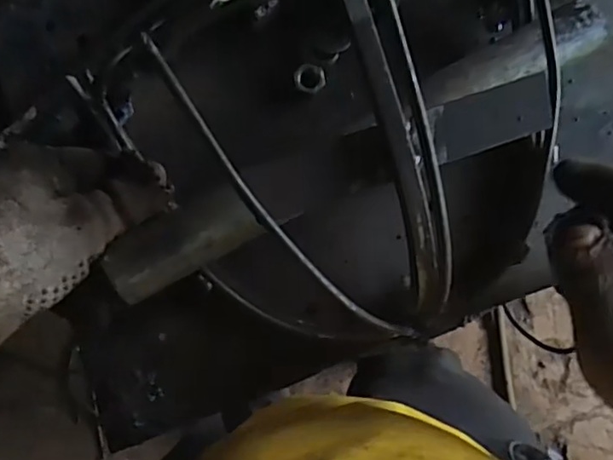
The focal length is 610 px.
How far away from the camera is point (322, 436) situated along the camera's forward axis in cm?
29.0

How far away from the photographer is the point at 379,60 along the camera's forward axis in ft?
0.829

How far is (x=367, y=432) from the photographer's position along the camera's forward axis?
0.947 ft

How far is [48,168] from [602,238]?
254 mm

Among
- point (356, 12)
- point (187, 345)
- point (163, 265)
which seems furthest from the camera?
point (187, 345)

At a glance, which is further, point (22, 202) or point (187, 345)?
point (187, 345)

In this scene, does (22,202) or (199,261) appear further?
(199,261)

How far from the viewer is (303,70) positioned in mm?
357

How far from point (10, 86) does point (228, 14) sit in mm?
133

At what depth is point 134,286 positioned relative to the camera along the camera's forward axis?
0.293 m

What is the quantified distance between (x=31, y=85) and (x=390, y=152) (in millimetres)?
222

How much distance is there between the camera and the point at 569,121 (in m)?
0.379

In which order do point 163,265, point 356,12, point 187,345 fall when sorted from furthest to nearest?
point 187,345
point 163,265
point 356,12

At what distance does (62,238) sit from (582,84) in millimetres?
316

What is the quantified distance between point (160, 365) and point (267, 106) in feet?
0.542

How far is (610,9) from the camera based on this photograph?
1.262 ft

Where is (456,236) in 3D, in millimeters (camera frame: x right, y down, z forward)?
(89, 4, 363)

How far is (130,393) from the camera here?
343mm

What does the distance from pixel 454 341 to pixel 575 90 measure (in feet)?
2.991

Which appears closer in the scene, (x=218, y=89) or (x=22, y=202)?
(x=22, y=202)

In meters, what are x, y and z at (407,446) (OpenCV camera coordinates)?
(0.045, 0.097, 0.272)

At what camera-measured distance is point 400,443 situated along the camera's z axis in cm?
27.3

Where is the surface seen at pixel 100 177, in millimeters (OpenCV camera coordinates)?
(-101, -26, 300)
